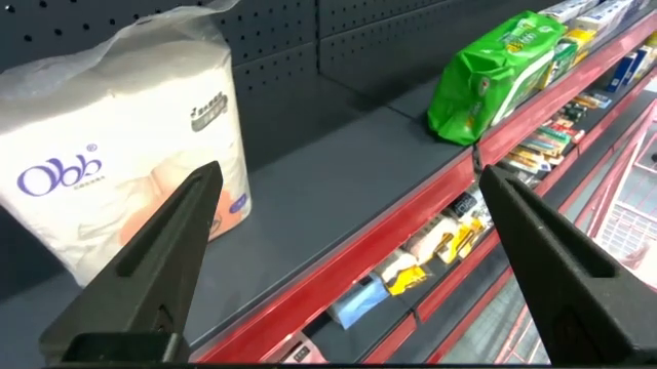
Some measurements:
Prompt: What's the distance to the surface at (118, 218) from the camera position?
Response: That's 23.7 centimetres.

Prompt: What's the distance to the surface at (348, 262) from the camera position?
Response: That's 32.1 centimetres.

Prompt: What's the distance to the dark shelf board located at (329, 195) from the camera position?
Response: That's 35.7 centimetres.

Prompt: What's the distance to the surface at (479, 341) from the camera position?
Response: That's 113.6 centimetres.

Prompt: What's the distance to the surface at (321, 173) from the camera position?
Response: That's 38.4 centimetres.

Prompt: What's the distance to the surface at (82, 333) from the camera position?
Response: That's 6.4 centimetres.

